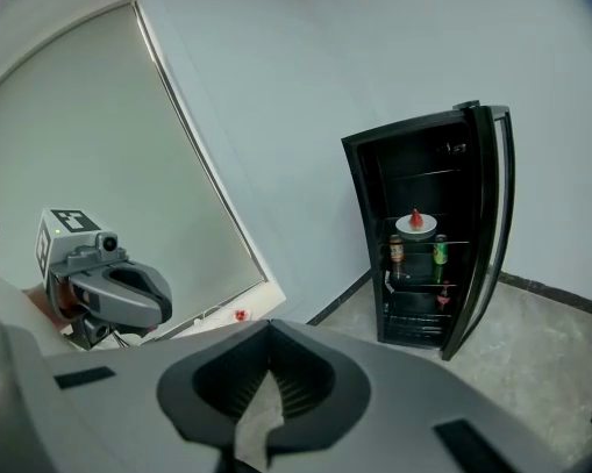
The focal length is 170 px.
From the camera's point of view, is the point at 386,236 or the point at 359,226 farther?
the point at 359,226

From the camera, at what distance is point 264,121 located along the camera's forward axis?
2.458 feet

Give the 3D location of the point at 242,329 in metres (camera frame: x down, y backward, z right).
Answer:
(0.054, -0.091, -0.030)

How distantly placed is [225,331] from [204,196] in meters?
0.85

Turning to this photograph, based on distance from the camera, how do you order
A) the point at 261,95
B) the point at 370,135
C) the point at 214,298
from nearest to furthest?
1. the point at 370,135
2. the point at 261,95
3. the point at 214,298

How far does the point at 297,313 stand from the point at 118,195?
1.17 metres

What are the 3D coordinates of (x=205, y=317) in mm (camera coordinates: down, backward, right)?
(505, -934, -547)

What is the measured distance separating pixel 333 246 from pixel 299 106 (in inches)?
33.15

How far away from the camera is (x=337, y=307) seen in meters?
1.25

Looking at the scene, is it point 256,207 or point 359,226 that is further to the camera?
point 359,226

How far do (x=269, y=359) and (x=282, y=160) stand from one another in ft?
2.84

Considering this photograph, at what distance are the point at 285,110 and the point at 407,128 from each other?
0.62 metres

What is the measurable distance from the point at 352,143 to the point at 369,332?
1.04 metres

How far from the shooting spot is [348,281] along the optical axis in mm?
1268

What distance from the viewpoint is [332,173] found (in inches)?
39.59

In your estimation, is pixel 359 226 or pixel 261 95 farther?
pixel 359 226

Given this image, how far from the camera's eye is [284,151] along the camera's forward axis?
829mm

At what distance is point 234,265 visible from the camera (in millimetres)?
945

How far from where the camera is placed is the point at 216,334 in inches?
3.15

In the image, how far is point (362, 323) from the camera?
106.0 centimetres

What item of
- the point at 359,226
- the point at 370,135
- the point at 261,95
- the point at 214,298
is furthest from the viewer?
the point at 359,226

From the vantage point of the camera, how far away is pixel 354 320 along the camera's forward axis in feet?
3.63

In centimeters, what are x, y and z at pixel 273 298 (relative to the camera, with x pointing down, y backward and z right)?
(36.1, -98.7, -12.5)
